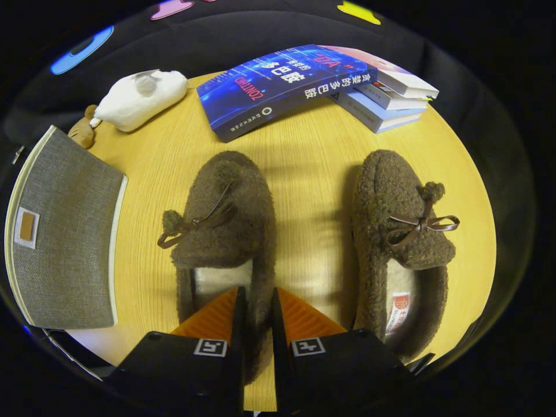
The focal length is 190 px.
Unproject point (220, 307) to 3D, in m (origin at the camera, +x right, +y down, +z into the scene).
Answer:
(-0.036, 0.074, 0.104)

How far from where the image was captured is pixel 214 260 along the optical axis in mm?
116

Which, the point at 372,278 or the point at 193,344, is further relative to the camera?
the point at 372,278

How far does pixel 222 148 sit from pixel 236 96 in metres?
0.090

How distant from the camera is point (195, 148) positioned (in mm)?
243

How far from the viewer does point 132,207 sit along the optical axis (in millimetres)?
215

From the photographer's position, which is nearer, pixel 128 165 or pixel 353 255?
pixel 353 255

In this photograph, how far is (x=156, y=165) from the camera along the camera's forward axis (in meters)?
0.238

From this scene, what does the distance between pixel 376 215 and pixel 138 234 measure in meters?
0.268

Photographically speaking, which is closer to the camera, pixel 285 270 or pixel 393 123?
pixel 285 270

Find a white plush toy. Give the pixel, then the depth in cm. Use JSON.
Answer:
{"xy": [139, 98], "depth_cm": 20.8}

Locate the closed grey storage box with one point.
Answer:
[63, 231]

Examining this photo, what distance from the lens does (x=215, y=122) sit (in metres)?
0.210

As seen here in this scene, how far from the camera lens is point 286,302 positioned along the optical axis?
11.6 centimetres

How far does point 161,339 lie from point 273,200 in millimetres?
179

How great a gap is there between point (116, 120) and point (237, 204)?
1.077 feet

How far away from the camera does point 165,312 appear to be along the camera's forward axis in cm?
16.4

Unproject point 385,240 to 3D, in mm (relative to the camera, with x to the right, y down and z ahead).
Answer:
(73, 24, 112)

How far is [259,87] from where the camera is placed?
8.24 inches
